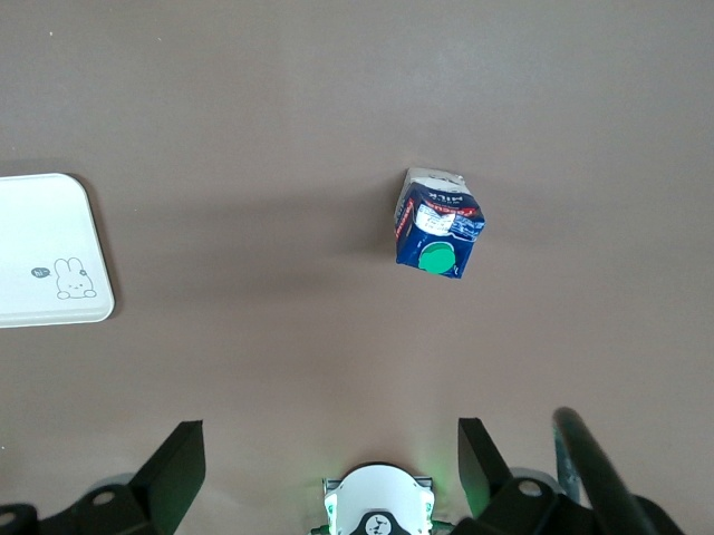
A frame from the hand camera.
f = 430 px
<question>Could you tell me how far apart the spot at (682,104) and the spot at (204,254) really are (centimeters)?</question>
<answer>66.0 centimetres.</answer>
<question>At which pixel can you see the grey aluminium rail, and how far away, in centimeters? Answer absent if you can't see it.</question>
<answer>absent</answer>
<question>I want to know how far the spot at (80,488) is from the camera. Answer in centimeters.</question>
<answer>76.8 centimetres.</answer>
